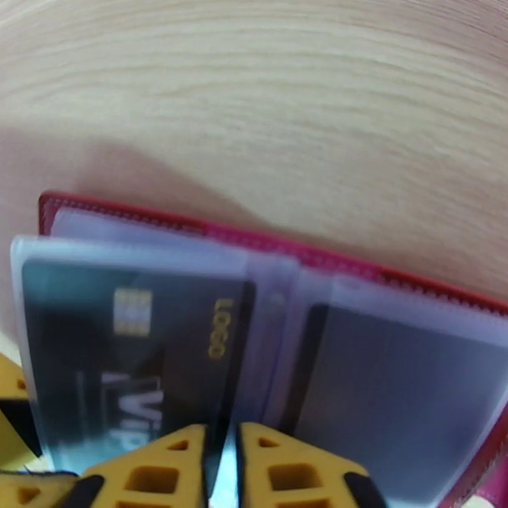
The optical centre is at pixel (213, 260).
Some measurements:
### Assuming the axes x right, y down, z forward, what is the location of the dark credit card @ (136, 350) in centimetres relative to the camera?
(-1.9, 2.0, 7.7)

